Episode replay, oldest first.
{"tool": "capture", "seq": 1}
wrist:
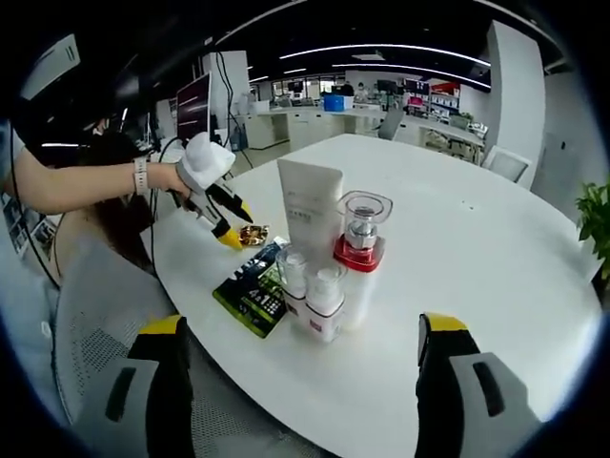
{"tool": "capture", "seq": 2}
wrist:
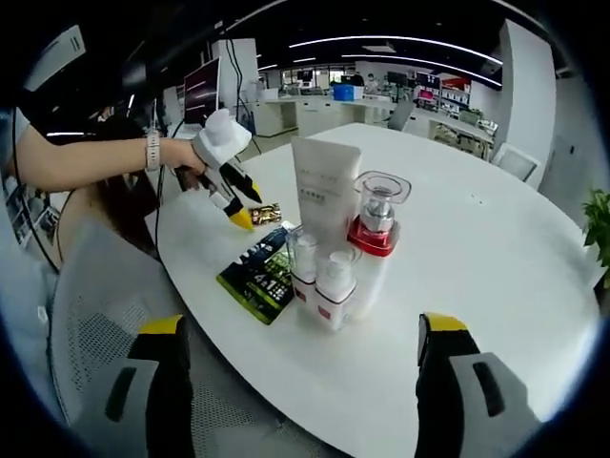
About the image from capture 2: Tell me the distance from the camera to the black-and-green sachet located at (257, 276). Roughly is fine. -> around 0.27 metres
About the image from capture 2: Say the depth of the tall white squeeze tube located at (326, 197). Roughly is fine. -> around 0.15 metres
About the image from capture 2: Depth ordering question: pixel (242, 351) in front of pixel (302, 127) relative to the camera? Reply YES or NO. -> YES
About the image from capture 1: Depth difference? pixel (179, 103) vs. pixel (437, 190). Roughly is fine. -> around 0.10 metres
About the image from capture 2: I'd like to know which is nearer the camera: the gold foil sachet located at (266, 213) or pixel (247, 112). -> the gold foil sachet located at (266, 213)
